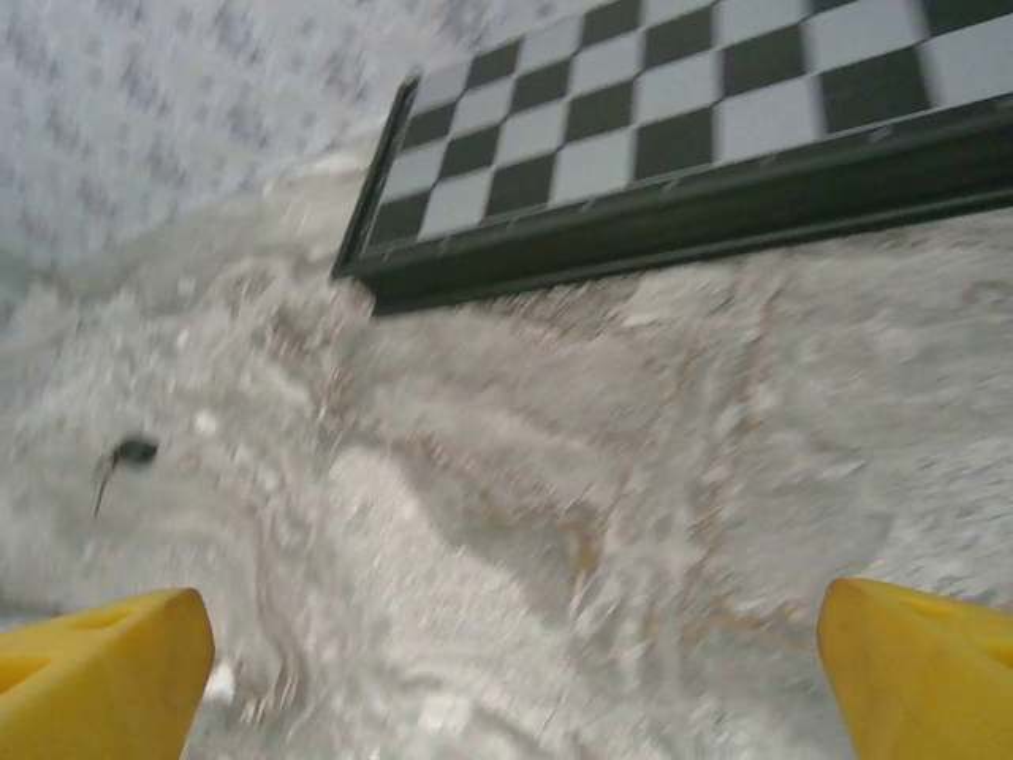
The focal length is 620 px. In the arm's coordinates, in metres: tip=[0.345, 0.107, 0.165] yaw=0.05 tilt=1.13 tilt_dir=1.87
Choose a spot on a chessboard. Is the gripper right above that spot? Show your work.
Chessboard: at (635, 135)
Going straight down, the gripper lands at: (727, 723)
Offset right in the image: about 0.020 m, ignoring height (the point only appears left of the landing spot because of the viewpoint)
Offset up in the image: about 0.244 m
Image right, in the arm's axes = (cos(yaw), sin(yaw)) = (cos(0.05), sin(0.05)) = (0.999, 0.050)
Image up, in the arm's axes = (-sin(yaw), cos(yaw)) = (-0.050, 0.999)
Move = offset right * image right + offset up * image up = 0.020 * (0.999, 0.050) + 0.244 * (-0.050, 0.999) = (0.008, 0.245) m
New position = tip + move = (0.345, 0.107) + (0.008, 0.245) = (0.353, 0.352) m
Length of the move = sqrt(0.008^2 + 0.245^2) = 0.245 m
Lined up (within 0.02 m)? 0.245 >= 0.02, so no
